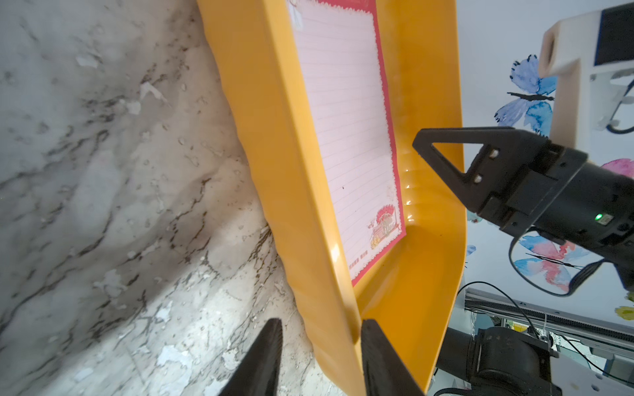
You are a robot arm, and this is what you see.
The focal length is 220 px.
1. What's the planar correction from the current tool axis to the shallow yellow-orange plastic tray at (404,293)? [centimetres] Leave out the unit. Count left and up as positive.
-9.4, -11.0
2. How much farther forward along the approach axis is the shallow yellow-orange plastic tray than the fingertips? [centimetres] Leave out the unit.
11.6
